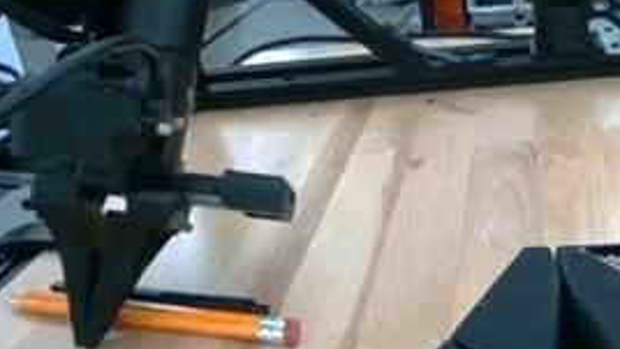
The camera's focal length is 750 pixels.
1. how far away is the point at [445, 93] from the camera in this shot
668 millimeters
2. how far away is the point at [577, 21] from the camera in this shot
627 millimeters
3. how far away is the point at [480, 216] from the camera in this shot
457 millimeters
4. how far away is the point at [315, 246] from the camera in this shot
466 millimeters
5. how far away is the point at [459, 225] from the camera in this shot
451 millimeters
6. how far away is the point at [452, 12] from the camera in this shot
2592 millimeters
